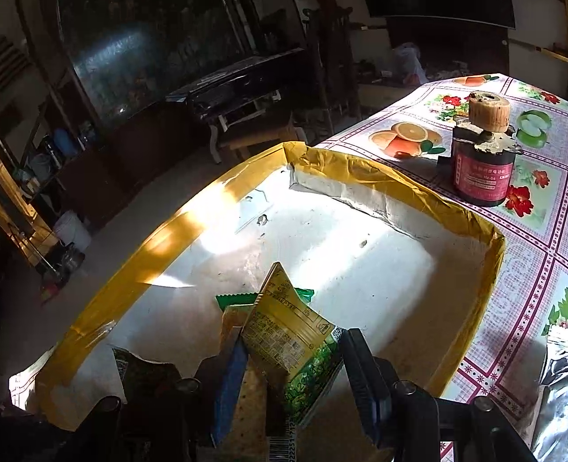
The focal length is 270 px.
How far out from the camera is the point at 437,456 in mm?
39

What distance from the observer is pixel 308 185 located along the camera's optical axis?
231mm

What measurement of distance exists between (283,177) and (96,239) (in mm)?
2595

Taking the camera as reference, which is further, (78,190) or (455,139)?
(78,190)

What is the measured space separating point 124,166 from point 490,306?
2847 mm

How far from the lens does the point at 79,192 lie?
6.771 ft

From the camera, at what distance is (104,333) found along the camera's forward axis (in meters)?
0.16

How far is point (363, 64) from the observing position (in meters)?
2.12

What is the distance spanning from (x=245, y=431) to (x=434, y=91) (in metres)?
0.49

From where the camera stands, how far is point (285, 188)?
0.24 m

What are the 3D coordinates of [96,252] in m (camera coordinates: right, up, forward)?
(-1.628, -0.132, 1.964)

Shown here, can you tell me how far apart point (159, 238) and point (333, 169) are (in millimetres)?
139

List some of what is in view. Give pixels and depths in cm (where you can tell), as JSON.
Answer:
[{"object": "yellow-green pouch", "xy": [289, 334], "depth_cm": 10.4}, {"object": "desk", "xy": [564, 188]}]

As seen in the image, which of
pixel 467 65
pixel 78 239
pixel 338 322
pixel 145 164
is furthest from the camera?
pixel 145 164

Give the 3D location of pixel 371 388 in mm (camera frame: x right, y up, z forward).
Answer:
(27, -48, 70)

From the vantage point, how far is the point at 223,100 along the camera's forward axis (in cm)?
138.4

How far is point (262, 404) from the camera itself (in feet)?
0.36

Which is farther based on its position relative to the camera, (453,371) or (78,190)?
(78,190)
